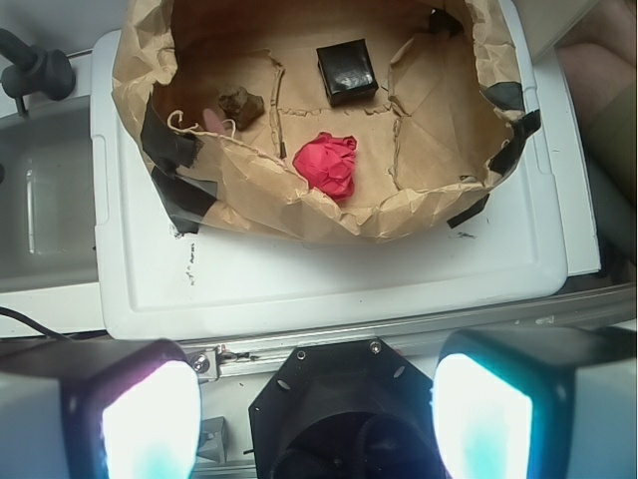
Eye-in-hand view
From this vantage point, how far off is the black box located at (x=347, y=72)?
Maybe 26.9 cm.
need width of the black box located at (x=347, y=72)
Around 4.2 cm, I'd say.
